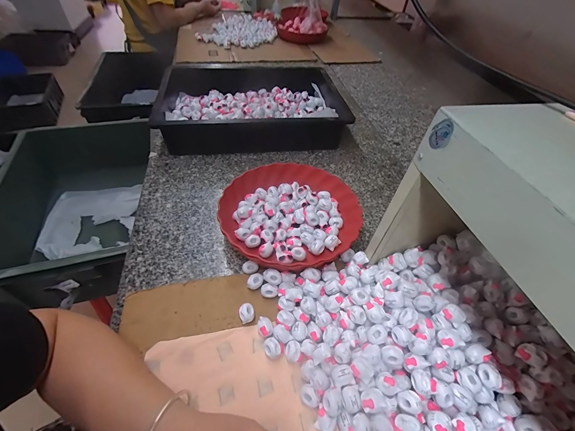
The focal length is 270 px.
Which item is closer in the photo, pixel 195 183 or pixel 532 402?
pixel 532 402

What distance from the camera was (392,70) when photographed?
1036 mm

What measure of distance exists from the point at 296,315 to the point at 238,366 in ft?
0.326

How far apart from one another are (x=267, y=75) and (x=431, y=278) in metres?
0.691

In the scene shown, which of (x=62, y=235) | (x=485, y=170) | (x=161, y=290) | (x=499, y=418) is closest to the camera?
(x=485, y=170)

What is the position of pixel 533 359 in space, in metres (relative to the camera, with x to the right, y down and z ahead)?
(0.275, 0.162, 0.304)

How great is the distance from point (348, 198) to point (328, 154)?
0.198 metres

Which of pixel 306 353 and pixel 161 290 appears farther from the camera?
pixel 161 290

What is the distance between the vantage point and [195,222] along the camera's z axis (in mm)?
500

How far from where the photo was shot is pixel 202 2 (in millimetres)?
1231

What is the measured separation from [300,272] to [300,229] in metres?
0.090

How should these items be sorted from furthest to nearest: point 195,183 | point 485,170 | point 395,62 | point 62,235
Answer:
point 395,62, point 62,235, point 195,183, point 485,170

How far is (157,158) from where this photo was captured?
0.613 m

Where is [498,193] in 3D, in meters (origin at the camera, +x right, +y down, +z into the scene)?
(0.179, -0.018, 0.230)

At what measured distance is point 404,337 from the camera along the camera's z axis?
315 millimetres

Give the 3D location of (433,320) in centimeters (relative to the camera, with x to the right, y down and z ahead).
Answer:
(18.2, 13.1, 33.9)

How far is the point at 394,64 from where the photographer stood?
1080 mm

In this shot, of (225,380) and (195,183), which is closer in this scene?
(225,380)

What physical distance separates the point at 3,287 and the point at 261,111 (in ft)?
1.900

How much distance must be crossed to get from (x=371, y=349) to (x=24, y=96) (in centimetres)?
244.9

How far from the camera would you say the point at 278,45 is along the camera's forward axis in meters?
1.151

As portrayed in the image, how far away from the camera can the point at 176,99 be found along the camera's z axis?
714mm

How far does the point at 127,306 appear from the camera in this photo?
383mm
